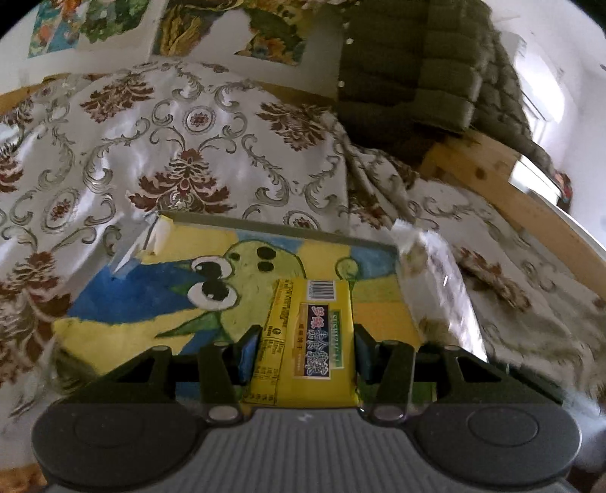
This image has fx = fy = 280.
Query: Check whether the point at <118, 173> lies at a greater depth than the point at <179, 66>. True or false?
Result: False
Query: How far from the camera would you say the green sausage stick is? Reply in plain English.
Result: I can't spot any green sausage stick.
